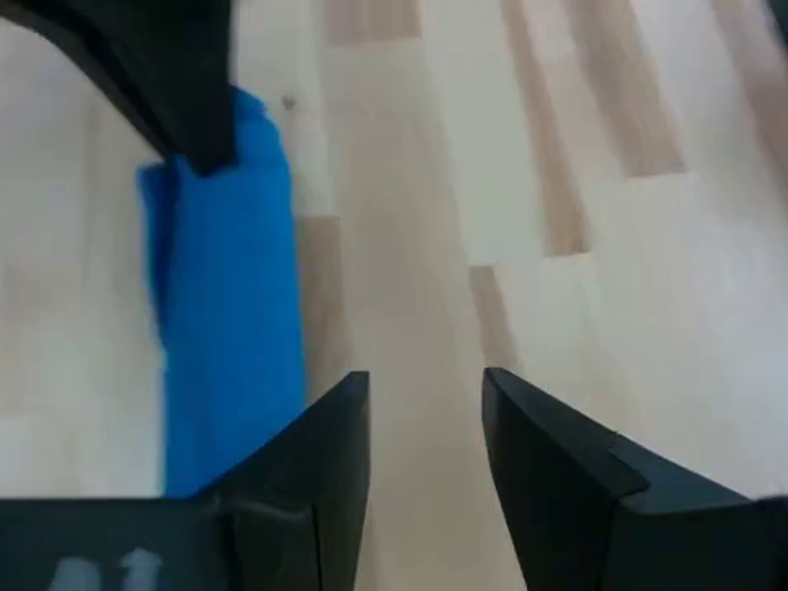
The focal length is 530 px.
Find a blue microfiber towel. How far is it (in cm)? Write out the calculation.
Location: (222, 245)
Endpoints: (151, 298), (297, 286)
Size in the image = sqrt((297 - 151)**2 + (298 - 286)**2) = 146 px
Real size ~ 5.2 cm
Depth = focal length * real size / size in the image = 530 * 5.2 / 146 = 18.9 cm
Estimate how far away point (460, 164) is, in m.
0.198
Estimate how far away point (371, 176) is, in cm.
19.7
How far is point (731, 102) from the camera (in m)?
0.206
